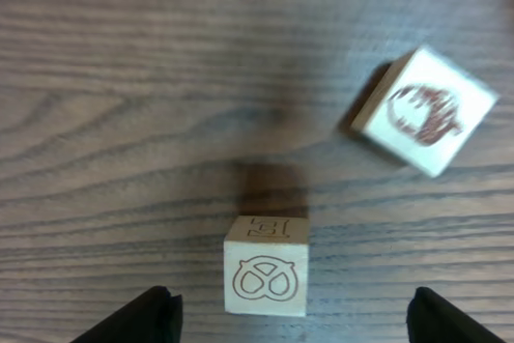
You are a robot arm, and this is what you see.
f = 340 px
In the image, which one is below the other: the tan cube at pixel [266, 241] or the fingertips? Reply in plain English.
The fingertips appear below the tan cube at pixel [266, 241] in the image.

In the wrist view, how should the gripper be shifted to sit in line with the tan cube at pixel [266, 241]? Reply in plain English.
You point straight at the tan cube at pixel [266, 241] after moving 0.5 cm to the left and 0.3 cm up.

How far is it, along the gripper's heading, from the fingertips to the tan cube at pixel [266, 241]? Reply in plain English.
The forward offset of the tan cube at pixel [266, 241] from the gripper's fingertips along the tool axis is 2.8 cm.

